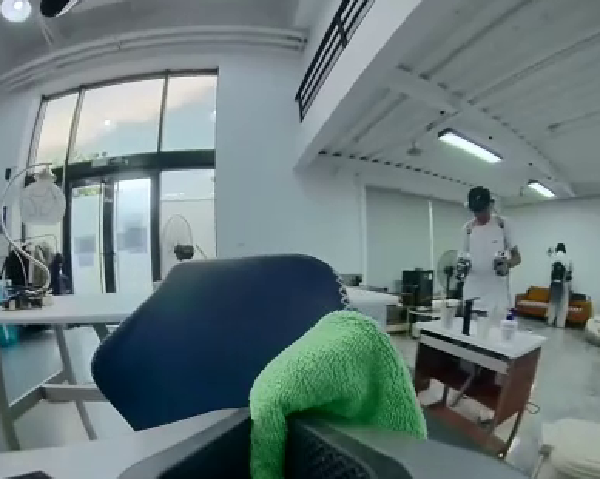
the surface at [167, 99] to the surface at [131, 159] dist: 4ft.
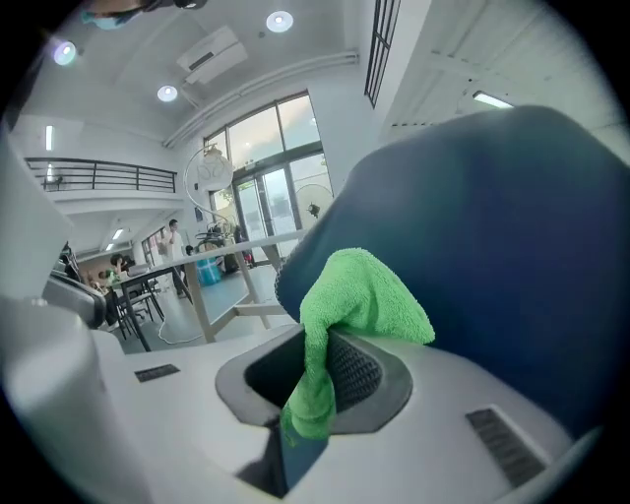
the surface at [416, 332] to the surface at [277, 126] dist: 15ft.
